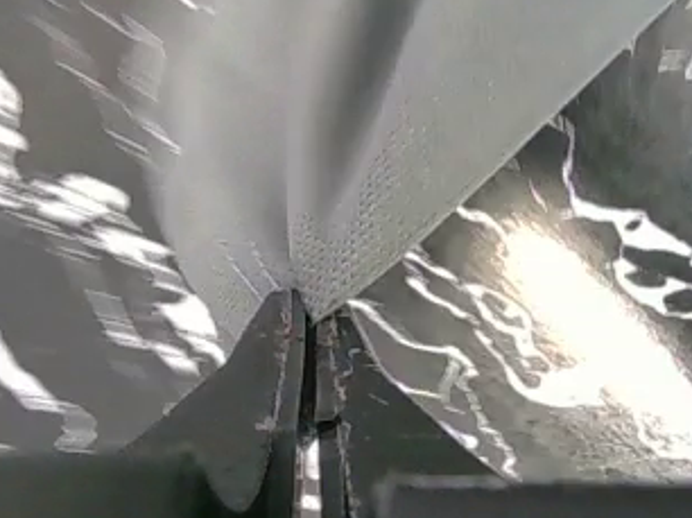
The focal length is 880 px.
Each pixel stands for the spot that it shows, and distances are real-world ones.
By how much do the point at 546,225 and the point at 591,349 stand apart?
1.88 inches

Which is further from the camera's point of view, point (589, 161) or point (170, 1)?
point (170, 1)

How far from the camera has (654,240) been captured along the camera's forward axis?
30.5cm

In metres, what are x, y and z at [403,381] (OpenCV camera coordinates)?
(0.007, 0.014, 0.106)

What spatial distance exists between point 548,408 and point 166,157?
17.5 centimetres

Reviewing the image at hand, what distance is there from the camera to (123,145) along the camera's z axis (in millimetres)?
355

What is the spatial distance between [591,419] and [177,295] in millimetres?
169

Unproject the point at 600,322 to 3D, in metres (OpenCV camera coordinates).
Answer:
(0.090, 0.022, 0.316)

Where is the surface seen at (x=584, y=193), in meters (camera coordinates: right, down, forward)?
(0.083, -0.023, 0.308)

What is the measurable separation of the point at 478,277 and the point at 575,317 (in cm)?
3.7

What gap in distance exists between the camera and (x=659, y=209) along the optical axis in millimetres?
302

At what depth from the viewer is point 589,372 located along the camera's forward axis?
0.322 m

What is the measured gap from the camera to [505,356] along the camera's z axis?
329 millimetres

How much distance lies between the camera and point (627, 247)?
0.308 metres

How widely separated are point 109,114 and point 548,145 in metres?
0.174

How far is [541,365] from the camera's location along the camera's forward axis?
0.326 m

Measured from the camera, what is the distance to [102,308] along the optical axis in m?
0.375

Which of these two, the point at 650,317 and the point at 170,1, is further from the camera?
the point at 170,1

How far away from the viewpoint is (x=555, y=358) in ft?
1.062

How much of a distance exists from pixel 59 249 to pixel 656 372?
0.244 meters
